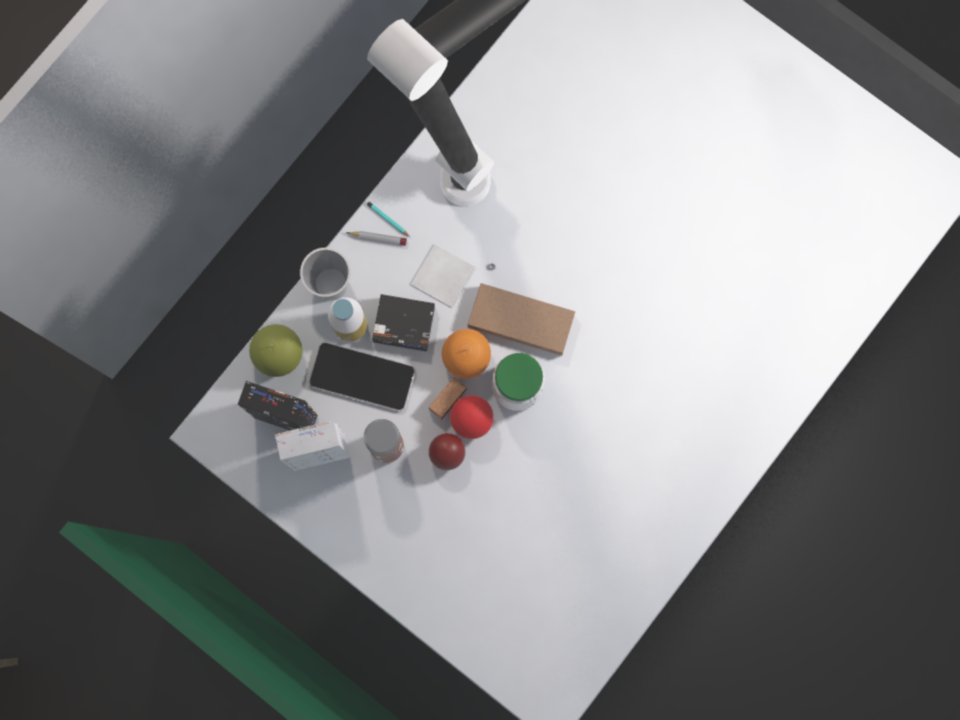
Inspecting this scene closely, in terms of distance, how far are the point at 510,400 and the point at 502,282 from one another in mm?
216

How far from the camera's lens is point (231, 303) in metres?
3.061

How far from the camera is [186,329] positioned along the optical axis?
305.2 cm

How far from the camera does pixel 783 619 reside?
2960mm

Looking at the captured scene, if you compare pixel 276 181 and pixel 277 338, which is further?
pixel 276 181

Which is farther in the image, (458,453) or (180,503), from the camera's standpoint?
(180,503)

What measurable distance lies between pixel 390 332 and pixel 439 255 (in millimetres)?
150

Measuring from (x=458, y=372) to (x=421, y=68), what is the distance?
71.7 cm

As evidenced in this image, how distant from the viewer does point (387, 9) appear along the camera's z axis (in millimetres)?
2972

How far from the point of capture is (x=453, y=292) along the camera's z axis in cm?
231.5

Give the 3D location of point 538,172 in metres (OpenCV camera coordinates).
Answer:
(0.093, -0.298, 2.350)

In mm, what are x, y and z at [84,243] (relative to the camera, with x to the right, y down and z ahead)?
(-650, -191, 2432)

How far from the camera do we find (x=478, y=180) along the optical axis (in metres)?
2.243

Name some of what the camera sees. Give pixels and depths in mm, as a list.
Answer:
- marker [379, 237]: 2319 mm

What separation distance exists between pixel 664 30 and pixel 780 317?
0.502 metres

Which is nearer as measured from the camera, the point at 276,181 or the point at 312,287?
the point at 312,287

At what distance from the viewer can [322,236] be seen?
3084 millimetres

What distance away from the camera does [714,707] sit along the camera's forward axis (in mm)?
2932
